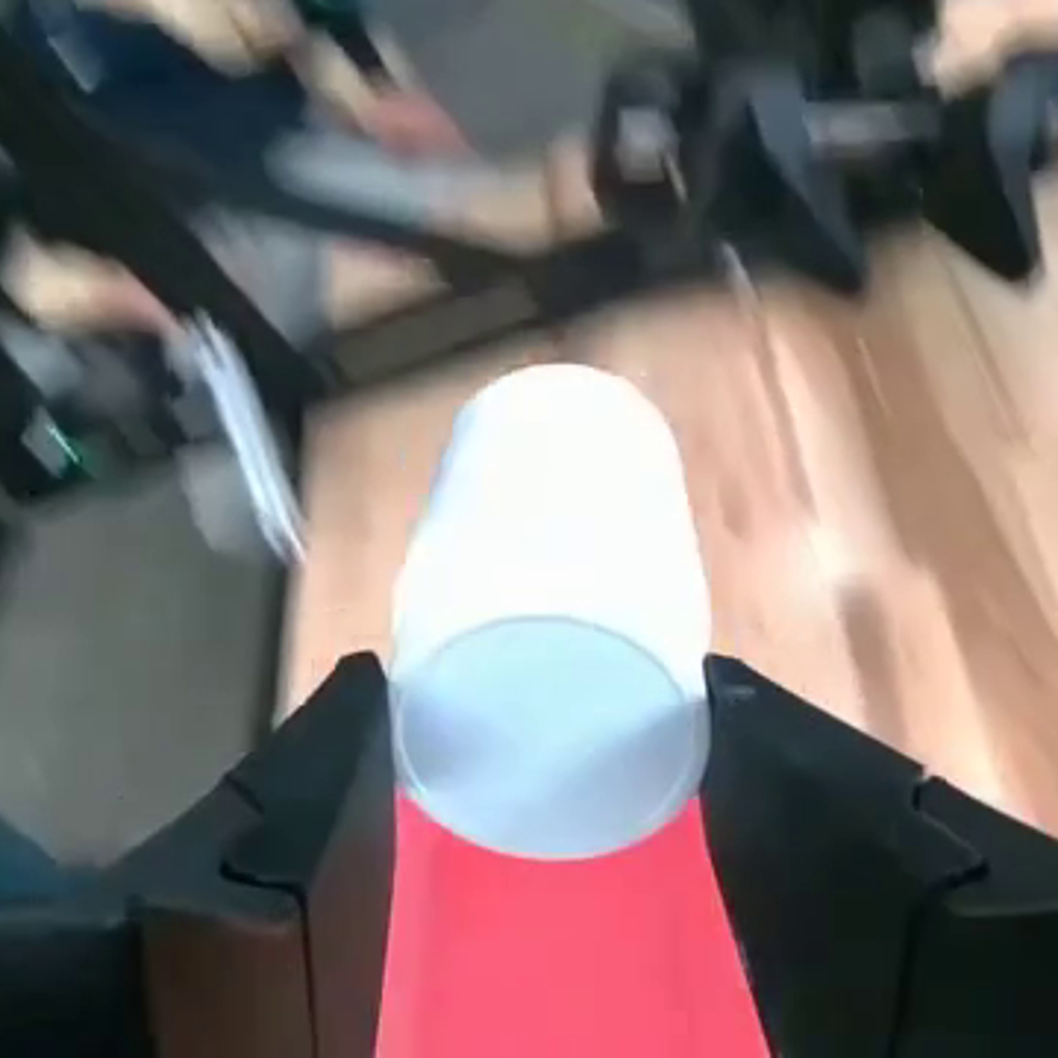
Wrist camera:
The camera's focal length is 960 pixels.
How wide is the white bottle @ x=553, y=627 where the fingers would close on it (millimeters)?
35 millimetres
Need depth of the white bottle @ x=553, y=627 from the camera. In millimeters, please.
96 millimetres
